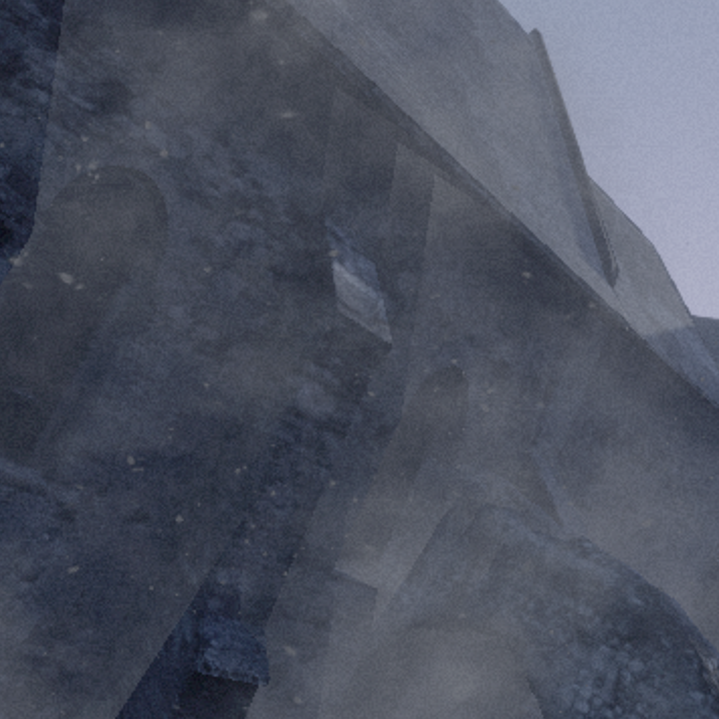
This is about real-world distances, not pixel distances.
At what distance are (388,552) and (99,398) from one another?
4.11 m

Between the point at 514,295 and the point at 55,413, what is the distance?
5.46 metres

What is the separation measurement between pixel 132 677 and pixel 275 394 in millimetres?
2535

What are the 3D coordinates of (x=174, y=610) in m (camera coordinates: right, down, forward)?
(-1.51, 2.02, 5.47)

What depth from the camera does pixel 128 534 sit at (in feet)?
19.4

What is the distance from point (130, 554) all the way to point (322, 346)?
257cm

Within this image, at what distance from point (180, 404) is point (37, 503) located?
4.57ft

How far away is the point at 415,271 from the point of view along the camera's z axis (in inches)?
287

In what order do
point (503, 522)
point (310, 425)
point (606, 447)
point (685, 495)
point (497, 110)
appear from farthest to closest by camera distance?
point (685, 495) → point (606, 447) → point (497, 110) → point (503, 522) → point (310, 425)

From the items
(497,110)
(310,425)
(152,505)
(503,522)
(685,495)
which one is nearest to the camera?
(310,425)

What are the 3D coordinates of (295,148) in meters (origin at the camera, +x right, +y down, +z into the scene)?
(-0.63, -2.10, 6.19)

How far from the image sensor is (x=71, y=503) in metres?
5.57

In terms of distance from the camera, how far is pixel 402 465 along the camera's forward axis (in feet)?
26.6

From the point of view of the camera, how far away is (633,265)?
1316 cm

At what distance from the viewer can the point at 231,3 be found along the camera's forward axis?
5.57 metres

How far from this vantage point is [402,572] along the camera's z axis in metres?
7.78

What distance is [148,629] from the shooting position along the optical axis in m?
5.64

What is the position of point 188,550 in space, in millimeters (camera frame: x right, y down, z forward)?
(-1469, 1603, 5696)

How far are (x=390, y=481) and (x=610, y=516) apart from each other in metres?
4.73

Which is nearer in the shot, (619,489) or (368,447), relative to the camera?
(368,447)

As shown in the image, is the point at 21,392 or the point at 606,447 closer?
the point at 21,392

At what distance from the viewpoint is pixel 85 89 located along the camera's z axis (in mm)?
5030

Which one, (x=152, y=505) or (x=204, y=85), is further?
(x=152, y=505)
